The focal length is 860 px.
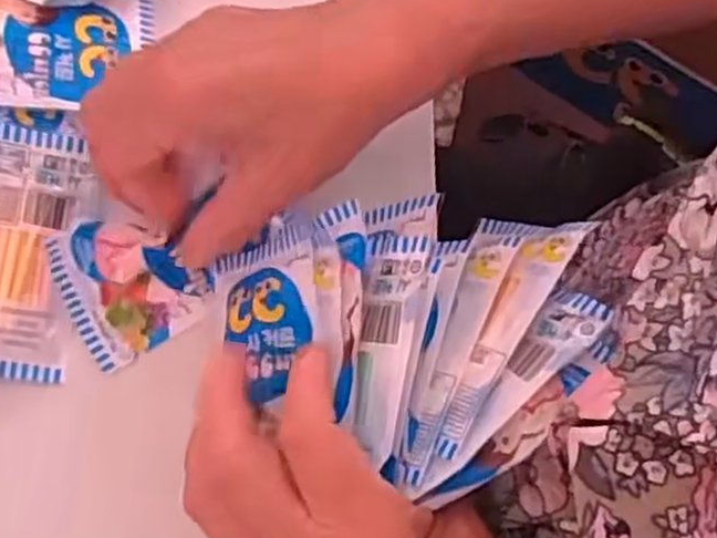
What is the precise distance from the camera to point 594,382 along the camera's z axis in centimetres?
27.4

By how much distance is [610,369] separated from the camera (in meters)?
0.274

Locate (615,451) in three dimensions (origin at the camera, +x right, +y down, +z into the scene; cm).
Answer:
(7.6, 5.4, 25.1)

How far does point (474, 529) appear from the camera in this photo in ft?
0.969

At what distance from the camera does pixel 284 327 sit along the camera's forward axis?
322mm

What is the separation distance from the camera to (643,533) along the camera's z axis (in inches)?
9.77

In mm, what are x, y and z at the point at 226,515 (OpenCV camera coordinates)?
(-44, 82, 280)

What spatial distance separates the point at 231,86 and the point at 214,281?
94 mm

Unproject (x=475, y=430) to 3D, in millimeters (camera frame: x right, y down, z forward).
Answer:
(40, 55, 291)

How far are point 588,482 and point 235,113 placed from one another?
170 mm

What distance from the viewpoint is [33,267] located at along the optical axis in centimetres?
35.4

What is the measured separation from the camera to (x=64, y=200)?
36.3 centimetres

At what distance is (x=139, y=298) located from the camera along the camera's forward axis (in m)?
0.358

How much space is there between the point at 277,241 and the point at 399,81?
0.257 feet

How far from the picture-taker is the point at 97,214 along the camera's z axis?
0.367 metres

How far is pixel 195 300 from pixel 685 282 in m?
0.194

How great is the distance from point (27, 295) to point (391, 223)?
0.497 feet

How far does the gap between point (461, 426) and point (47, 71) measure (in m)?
0.239
